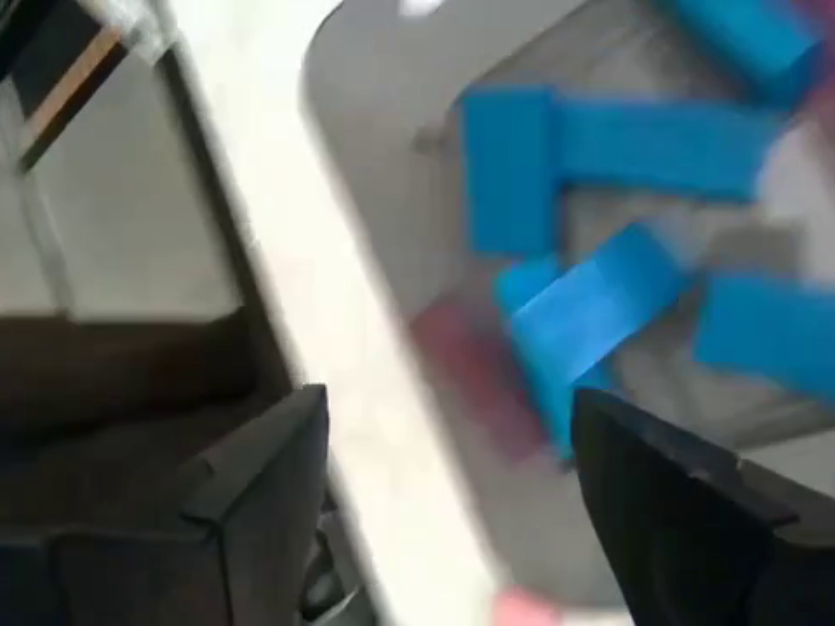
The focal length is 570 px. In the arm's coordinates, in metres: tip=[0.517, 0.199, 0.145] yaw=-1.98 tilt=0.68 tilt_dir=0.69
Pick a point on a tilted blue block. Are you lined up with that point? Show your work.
Tilted blue block: pixel (595, 310)
Where the gripper would land if lowered straight down: (606, 352)
Offset right in the image ≈ -0.004 m
Offset up in the image ≈ 0.015 m
Image right, in the arm's axes = (cos(yaw), sin(yaw)) = (cos(-1.98), sin(-1.98)) = (-0.398, -0.917)
Image up, in the arm's axes = (-sin(yaw), cos(yaw)) = (0.917, -0.398)
Move = offset right · image right + offset up · image up = -0.004 · (-0.398, -0.917) + 0.015 · (0.917, -0.398) = (0.015, -0.002) m
Goal = tip + move = (0.517, 0.199) + (0.015, -0.002) = (0.532, 0.197) m
Length of the move = √(0.015² + (-0.002)²) = 0.015 m
Lined up (within 0.02 m)? 0.015 < 0.02, so yes
